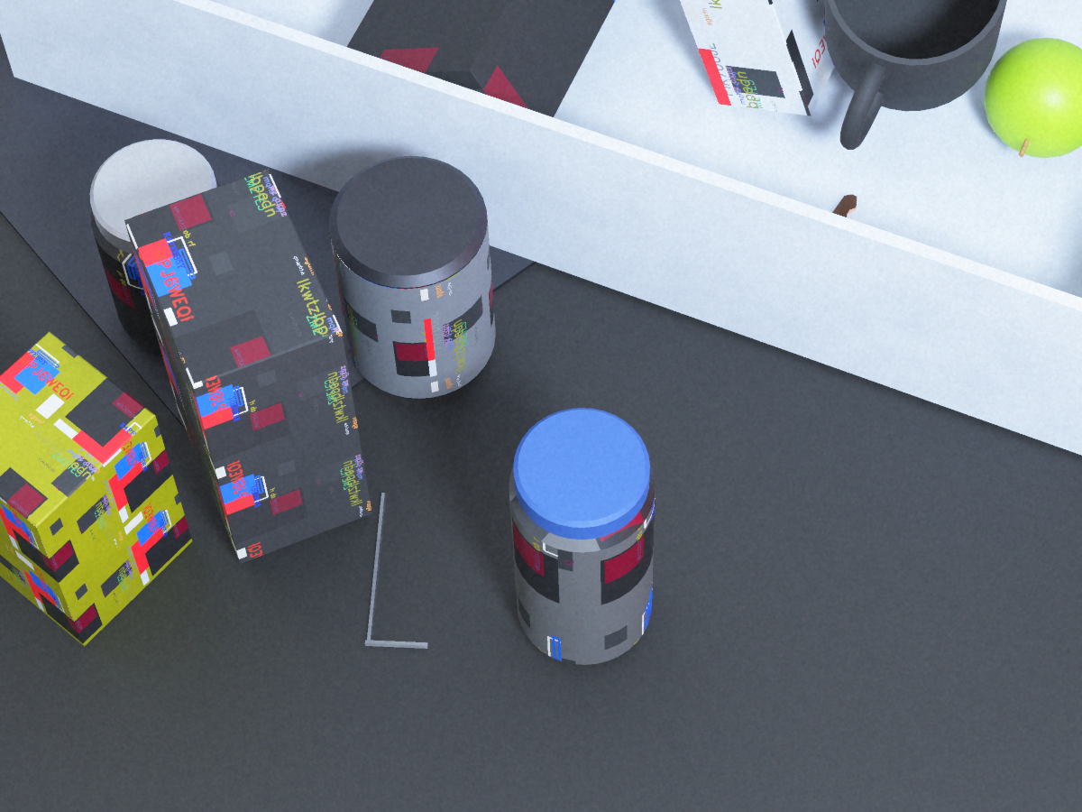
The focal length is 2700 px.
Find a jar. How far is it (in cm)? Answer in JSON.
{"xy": [582, 535], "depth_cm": 114.8}
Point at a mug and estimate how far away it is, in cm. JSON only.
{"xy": [908, 40], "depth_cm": 137.5}
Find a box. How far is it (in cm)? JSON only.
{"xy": [81, 490], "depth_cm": 118.0}
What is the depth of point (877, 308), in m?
1.277
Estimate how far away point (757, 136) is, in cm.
140.5
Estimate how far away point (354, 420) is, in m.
1.223
